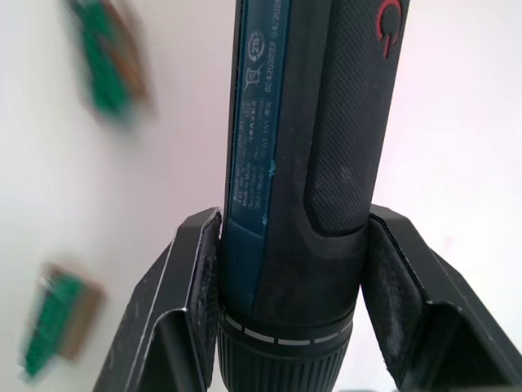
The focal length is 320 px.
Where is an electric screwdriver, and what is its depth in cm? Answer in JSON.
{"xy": [314, 69], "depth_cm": 6.2}
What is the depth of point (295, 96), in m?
0.063
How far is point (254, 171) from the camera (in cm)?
6.9
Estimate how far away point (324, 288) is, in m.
0.074
